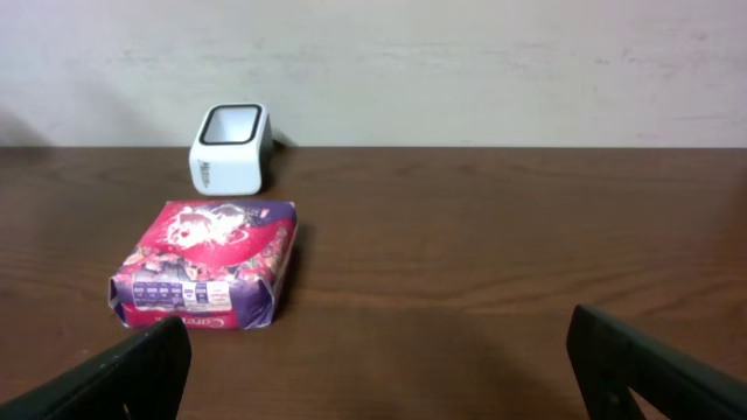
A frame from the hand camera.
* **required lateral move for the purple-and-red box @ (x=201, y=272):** left
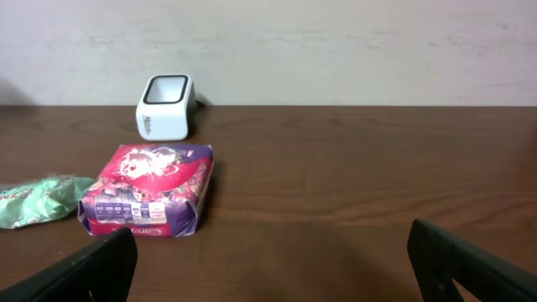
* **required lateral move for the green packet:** left
